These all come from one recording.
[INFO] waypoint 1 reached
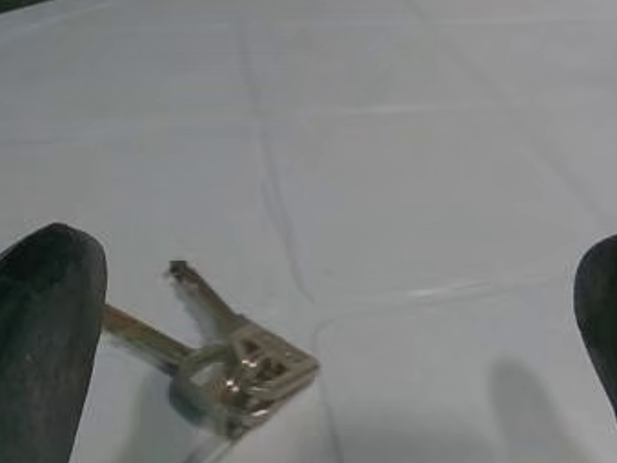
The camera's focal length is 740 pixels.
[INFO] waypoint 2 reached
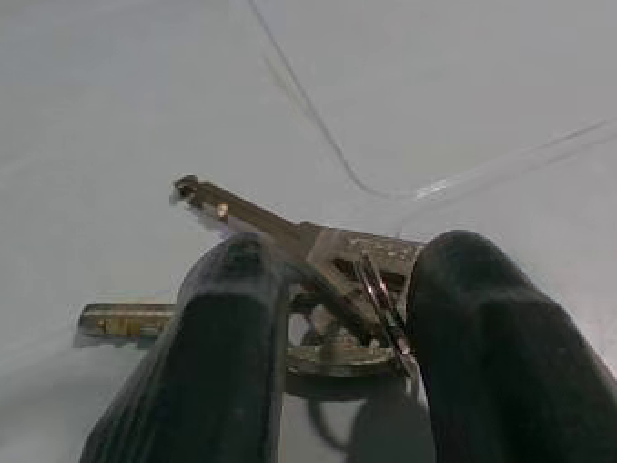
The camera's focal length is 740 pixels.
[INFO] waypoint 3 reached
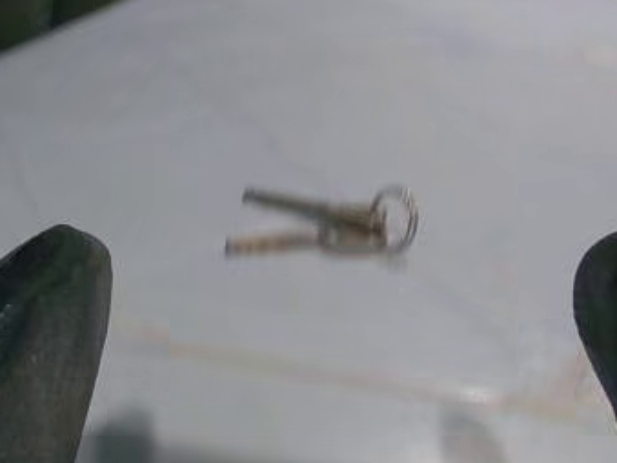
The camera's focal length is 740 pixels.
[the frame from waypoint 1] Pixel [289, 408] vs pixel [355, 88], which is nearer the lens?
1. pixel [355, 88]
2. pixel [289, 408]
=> 2
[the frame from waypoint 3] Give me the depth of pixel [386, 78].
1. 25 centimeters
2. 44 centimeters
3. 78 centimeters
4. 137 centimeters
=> 2
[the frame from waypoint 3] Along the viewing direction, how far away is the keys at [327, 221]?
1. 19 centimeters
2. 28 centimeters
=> 2
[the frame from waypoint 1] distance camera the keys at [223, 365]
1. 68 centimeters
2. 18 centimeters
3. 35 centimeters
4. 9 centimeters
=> 2
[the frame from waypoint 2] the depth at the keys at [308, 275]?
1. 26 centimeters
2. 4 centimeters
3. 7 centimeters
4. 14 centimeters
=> 4
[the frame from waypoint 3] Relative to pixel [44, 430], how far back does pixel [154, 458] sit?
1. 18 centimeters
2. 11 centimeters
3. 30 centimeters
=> 2
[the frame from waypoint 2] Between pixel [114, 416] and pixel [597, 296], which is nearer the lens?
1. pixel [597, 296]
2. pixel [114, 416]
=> 2
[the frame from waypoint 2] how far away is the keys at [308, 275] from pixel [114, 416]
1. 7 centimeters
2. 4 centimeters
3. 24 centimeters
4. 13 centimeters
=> 1
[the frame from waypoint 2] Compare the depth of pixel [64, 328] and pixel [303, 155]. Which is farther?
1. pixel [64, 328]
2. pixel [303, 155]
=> 2
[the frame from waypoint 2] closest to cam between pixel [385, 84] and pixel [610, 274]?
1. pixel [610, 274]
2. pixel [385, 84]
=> 1
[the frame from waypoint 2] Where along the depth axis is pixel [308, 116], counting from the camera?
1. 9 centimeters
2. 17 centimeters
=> 2
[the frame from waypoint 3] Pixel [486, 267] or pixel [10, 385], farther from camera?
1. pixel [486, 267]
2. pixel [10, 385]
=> 1
